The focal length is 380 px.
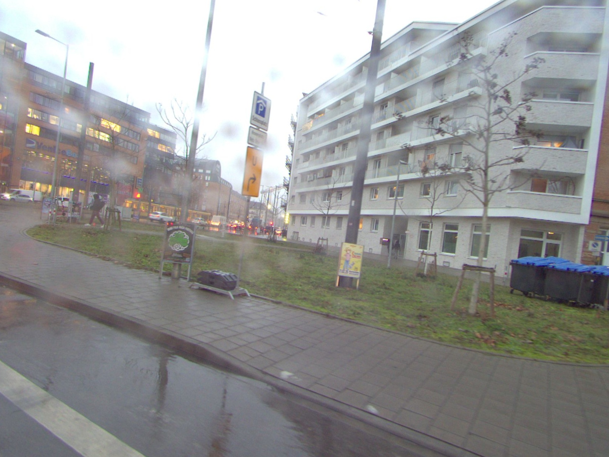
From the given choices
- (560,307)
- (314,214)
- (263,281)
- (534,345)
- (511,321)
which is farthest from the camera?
(314,214)

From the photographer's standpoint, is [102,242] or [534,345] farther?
[102,242]

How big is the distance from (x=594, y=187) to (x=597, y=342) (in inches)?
793

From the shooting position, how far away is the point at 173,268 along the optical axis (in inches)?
385

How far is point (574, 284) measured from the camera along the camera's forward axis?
12.7 meters

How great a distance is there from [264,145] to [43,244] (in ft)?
26.3

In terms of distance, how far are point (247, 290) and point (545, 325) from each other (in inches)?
260

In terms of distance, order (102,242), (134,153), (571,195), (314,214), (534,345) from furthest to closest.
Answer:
(314,214) → (571,195) → (134,153) → (102,242) → (534,345)

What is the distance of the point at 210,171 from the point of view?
7.17 m

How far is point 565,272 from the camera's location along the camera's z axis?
1297 cm

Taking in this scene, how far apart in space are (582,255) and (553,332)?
19.7m

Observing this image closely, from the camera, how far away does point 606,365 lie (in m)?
5.72

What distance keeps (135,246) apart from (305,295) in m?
8.59

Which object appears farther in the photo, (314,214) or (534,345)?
(314,214)

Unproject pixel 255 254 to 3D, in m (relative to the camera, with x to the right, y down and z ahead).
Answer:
(-2.21, 1.17, 17.05)

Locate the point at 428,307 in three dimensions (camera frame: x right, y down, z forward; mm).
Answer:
(2941, 1807, 8915)

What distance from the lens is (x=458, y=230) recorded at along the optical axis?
28.7 meters

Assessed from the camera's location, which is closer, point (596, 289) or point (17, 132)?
point (596, 289)

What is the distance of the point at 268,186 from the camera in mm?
7354

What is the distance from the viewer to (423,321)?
23.7 ft

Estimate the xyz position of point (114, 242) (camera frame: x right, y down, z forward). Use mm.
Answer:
(-7507, 528, 14836)

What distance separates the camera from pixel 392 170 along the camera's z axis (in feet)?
115

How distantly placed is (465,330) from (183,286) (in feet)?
18.5
